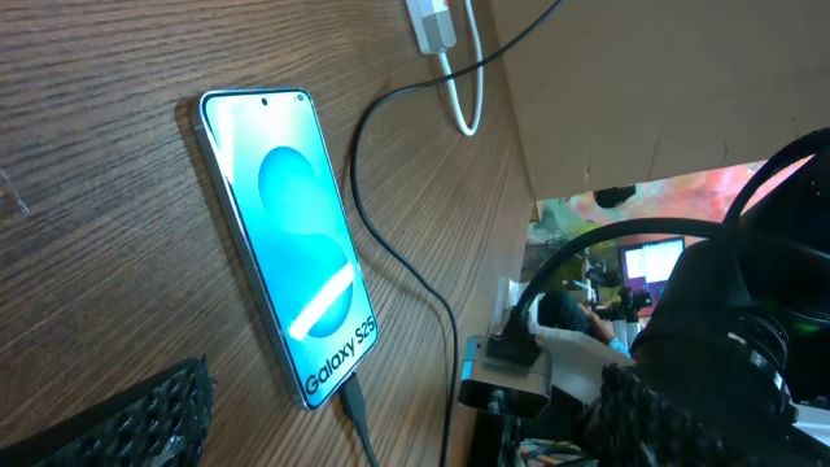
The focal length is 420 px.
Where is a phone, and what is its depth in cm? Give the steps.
Location: (257, 125)
Edges: (246, 91), (337, 387)
Size in the image = √((337 − 246)² + (387 − 91)²) = 310 px
Real size ≈ 14.4 cm
Depth = focal length × real size / size in the image = 420 × 14.4 / 310 = 19.5 cm
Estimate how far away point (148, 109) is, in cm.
14.6
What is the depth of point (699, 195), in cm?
220.1
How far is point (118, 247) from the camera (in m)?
0.131
